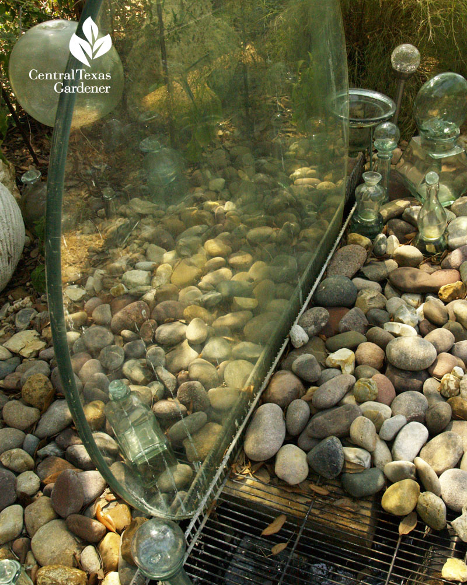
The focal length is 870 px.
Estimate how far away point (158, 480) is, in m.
1.336
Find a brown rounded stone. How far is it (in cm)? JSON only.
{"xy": [67, 494], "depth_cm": 148.9}
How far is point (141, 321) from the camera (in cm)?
123.3
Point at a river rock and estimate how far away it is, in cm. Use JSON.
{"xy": [265, 433], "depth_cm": 151.7}
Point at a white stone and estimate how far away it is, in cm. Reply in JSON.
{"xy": [25, 343], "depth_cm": 184.5}
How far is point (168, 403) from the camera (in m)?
1.296
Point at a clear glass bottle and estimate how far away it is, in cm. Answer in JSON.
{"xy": [138, 433], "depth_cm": 128.9}
